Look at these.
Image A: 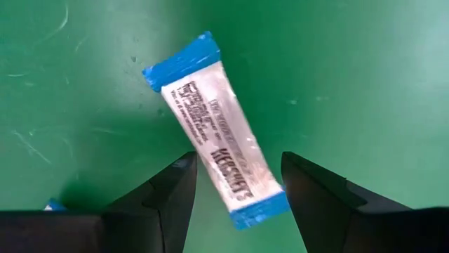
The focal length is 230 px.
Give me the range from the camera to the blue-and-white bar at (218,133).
It's roughly 0.107 m from the lens.
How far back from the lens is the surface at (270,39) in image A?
About 0.112 m.
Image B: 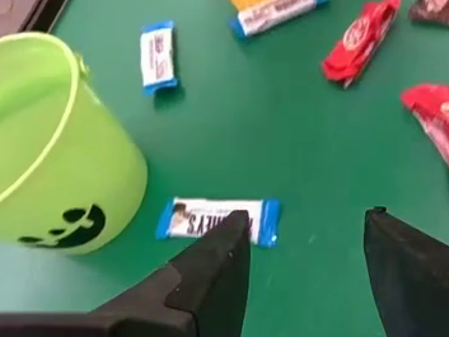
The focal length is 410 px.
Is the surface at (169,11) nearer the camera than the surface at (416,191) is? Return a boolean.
false
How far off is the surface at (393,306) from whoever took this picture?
The depth is 0.084 m.
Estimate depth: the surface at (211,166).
Roughly 0.338 m.
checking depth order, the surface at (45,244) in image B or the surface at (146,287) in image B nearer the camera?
The surface at (146,287) in image B is nearer.
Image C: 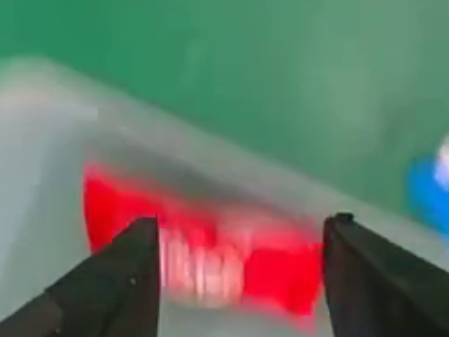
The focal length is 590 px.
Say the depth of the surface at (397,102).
I'd say 0.212 m.
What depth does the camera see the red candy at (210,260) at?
Depth: 0.184 m.
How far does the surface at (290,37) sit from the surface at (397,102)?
My estimate is 0.045 m.
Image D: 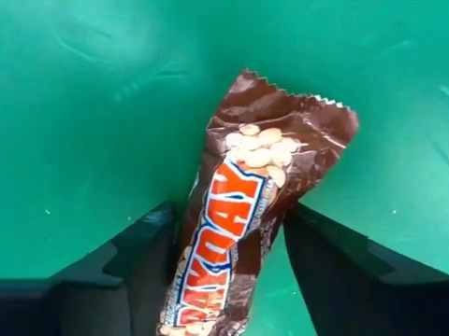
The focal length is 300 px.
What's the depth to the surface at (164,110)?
Maybe 0.093 m.
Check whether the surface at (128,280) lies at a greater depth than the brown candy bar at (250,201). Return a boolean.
false
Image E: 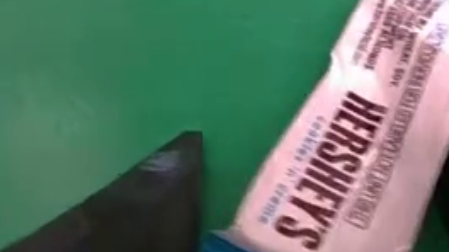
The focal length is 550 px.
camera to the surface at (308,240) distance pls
Roughly 0.096 m from the viewpoint.
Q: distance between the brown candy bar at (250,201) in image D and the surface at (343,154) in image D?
Just about 0.040 m.
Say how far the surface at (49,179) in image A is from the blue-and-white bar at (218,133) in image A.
Best guess: 0.091 m.
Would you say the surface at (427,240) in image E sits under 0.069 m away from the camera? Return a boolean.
false
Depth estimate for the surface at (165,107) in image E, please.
Depth: 0.111 m.
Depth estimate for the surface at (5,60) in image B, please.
Depth: 0.319 m.
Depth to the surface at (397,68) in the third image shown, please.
It's 0.212 m away.
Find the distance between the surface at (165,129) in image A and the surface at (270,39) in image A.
Roughly 0.069 m in a straight line.
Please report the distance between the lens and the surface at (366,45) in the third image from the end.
Approximately 0.212 m.
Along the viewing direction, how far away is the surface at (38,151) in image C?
That's 0.215 m.
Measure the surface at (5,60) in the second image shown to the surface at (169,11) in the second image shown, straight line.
Straight line: 0.184 m.
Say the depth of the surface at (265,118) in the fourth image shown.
The surface at (265,118) in the fourth image shown sits about 0.080 m away.
